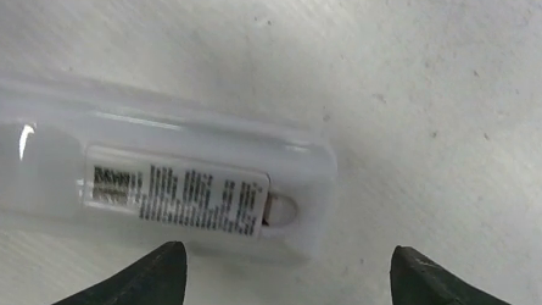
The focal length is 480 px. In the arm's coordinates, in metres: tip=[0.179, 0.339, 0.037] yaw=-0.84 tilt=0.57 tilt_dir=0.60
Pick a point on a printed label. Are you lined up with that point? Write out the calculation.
Printed label: at (169, 190)
Where the gripper would land: (284, 242)
Error right in the image ≈ -0.035 m
Error up in the image ≈ 0.019 m
Image right, in the arm's axes = (cos(yaw), sin(yaw)) = (cos(-0.84), sin(-0.84)) = (0.667, -0.745)
Image up, in the arm's axes = (-sin(yaw), cos(yaw)) = (0.745, 0.667)
Move = error right × image right + error up × image up = -0.035 × (0.667, -0.745) + 0.019 × (0.745, 0.667) = (-0.009, 0.039) m
New position = tip + move = (0.179, 0.339) + (-0.009, 0.039) = (0.170, 0.378) m
Length of the move = √((-0.009)² + 0.039²) = 0.040 m
Lined up (within 0.02 m)? 0.040 ≥ 0.02, so no
